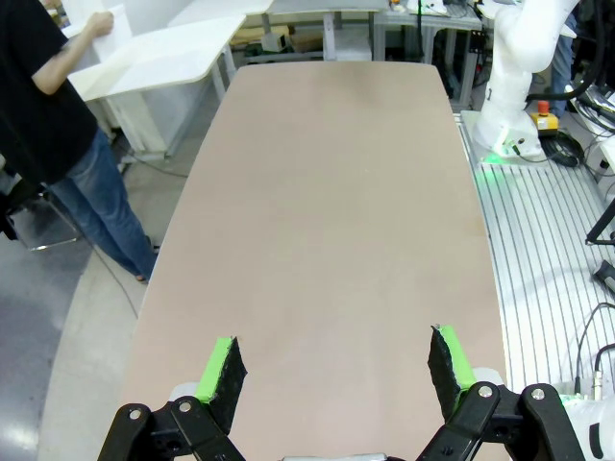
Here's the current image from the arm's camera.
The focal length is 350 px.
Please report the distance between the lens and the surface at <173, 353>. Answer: 0.507 metres.
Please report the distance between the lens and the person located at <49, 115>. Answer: 0.731 metres.
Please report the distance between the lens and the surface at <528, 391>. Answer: 0.081 metres.
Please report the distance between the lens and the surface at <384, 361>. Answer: 0.475 metres.
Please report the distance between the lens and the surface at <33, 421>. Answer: 1.205 metres.
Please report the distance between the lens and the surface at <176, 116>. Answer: 2.254 metres.
